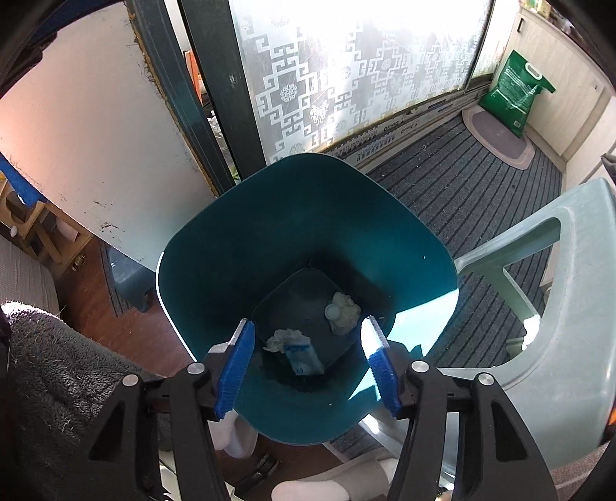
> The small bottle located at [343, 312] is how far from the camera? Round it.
It's about 42 cm away.
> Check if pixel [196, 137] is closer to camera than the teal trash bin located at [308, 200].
Yes
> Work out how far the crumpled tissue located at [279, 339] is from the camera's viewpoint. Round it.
41 cm from the camera.
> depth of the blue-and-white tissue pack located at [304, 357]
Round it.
Close to 39 cm.
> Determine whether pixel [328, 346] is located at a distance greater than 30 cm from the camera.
Yes
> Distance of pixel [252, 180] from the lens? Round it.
I'd say 22 cm.
